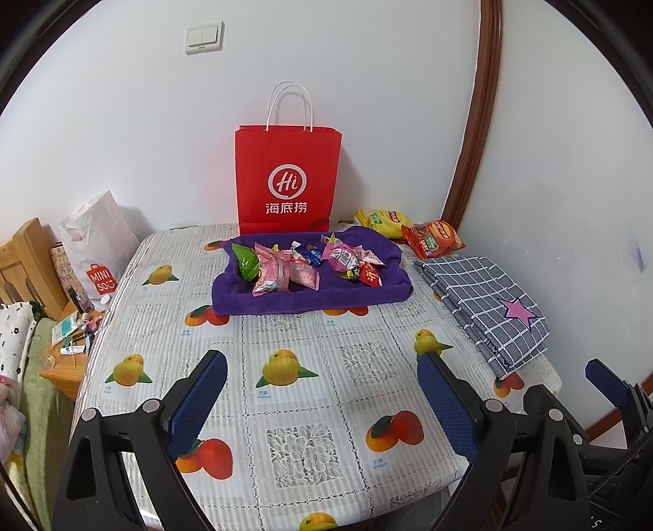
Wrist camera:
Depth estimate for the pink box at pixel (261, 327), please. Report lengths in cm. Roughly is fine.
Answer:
Pink box not found.
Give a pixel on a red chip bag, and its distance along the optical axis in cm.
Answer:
(432, 241), 61 centimetres
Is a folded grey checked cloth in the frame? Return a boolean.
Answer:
True
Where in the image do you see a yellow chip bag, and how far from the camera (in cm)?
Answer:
(380, 222), 66 centimetres
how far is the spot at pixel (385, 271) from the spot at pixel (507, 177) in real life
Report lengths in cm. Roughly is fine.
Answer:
~52 centimetres.
